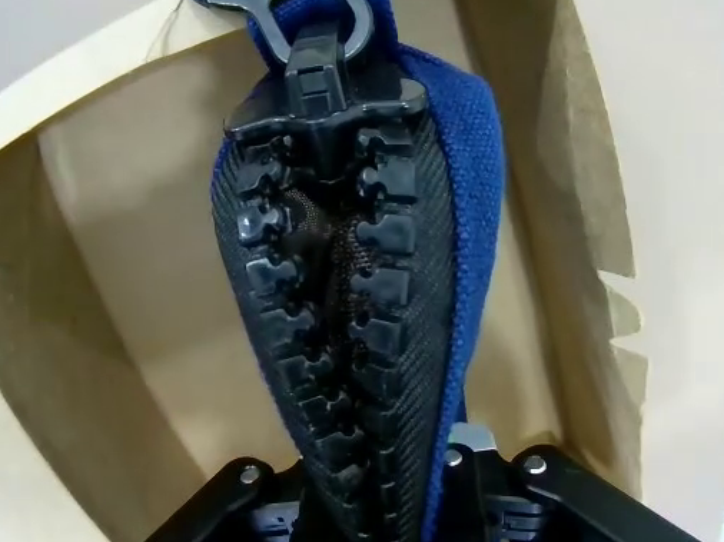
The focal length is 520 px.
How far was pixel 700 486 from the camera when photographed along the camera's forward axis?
0.293 m

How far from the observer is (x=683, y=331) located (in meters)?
0.243

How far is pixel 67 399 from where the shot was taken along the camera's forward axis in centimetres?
15.2

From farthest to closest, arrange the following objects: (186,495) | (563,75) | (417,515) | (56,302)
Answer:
1. (186,495)
2. (56,302)
3. (563,75)
4. (417,515)

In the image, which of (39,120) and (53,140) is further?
(53,140)

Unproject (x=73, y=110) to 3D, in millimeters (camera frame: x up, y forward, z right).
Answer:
(62, 176, -115)

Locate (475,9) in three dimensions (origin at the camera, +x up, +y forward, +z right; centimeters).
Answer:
(9.6, 17.1, 4.1)

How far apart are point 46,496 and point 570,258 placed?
194 millimetres

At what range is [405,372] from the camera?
0.246 feet

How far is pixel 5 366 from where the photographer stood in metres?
0.126

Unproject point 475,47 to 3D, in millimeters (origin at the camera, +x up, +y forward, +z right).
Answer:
(86, 183, 43)

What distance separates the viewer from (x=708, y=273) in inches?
9.21

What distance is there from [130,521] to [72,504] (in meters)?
0.028

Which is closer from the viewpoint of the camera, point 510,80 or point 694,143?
point 510,80

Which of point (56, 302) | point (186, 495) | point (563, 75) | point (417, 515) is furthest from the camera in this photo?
point (186, 495)

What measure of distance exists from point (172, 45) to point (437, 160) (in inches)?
2.51

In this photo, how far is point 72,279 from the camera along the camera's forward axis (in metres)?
0.182

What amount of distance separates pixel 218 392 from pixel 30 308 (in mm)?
96

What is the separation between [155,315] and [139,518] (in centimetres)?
8.4

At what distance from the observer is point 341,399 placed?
0.077m

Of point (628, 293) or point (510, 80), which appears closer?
point (628, 293)

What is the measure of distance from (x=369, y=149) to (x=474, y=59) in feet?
0.439

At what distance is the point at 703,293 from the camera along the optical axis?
0.237 metres
